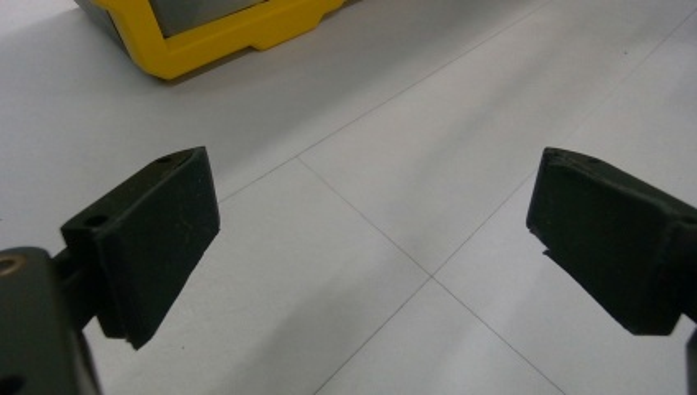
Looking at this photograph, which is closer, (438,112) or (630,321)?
(630,321)

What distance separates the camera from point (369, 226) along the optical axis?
6.51 inches

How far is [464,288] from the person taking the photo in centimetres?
14.8

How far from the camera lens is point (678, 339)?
13.9cm

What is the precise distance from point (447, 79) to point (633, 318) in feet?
0.661

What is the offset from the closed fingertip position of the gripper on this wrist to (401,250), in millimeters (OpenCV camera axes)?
(19, 28, 50)

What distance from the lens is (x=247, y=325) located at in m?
0.136

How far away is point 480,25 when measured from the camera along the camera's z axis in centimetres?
28.4

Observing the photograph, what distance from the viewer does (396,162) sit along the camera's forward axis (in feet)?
0.626

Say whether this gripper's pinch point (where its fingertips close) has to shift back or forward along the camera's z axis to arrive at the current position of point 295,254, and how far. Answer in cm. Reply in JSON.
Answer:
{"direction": "forward", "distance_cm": 4.7}

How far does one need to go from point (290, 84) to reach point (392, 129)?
0.073m

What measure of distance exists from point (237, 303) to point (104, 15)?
8.18 inches

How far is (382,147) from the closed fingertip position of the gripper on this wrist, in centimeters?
9.3

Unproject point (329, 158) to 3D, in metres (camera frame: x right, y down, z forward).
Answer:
(-0.010, -0.021, 0.190)

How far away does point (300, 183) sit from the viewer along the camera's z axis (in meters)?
0.179

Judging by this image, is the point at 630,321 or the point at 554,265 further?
the point at 554,265

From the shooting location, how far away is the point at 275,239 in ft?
0.521

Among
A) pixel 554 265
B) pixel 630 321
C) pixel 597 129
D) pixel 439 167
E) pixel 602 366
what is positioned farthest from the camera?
pixel 597 129

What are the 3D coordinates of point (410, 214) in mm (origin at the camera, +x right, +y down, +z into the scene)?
(29, 8, 170)

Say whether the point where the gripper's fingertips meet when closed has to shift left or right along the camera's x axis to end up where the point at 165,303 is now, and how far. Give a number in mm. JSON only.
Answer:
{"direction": "left", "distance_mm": 42}

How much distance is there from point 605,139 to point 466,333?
0.154 meters

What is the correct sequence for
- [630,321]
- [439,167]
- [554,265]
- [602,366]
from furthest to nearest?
[439,167], [554,265], [602,366], [630,321]

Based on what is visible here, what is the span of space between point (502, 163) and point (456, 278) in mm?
77

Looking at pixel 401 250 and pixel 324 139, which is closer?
pixel 401 250

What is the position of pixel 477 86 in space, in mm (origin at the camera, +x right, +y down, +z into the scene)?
(85, -74, 235)

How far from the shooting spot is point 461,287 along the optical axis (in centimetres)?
14.9

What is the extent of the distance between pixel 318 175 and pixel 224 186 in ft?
0.152
